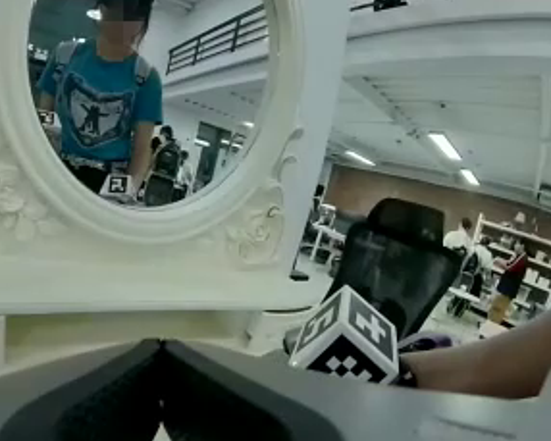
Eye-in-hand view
(1) I'm wondering how far the point at 191,232 is from the point at 56,149.
A. 866 mm B. 144 mm C. 262 mm D. 477 mm
Solution: C
(2) I'm wondering how far the point at 54,153 is from the point at 301,2.
A. 929 mm B. 559 mm
Solution: B
(3) I'm wondering how far the point at 85,322 is from the point at 376,72.
A. 3197 mm B. 2279 mm
Solution: A
(4) Does the gap between the lens and the point at 301,2 exceed 1000 mm?
A. Yes B. No
Solution: B
(5) Let me know the depth of the point at 251,156.
A. 364 mm B. 562 mm
Solution: B
(6) Estimate the camera's range to the point at 191,232.
A. 2055 mm B. 1002 mm C. 489 mm
Solution: C
